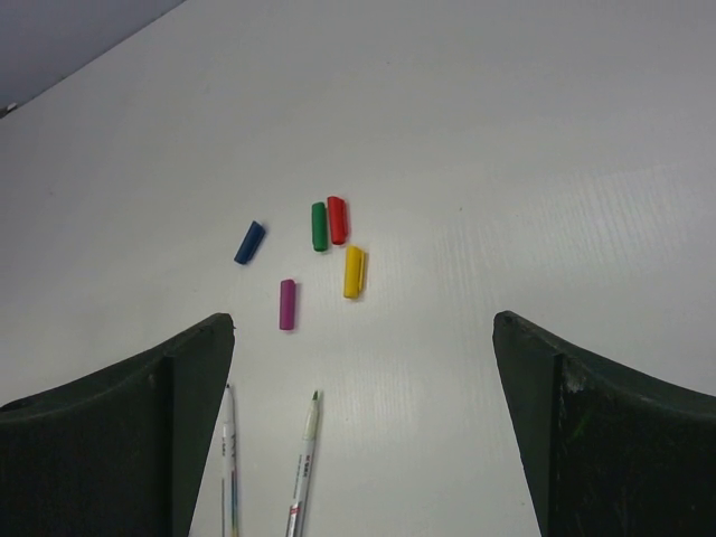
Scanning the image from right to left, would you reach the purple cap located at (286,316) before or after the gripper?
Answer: after
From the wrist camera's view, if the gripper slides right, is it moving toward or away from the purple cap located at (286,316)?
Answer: away from
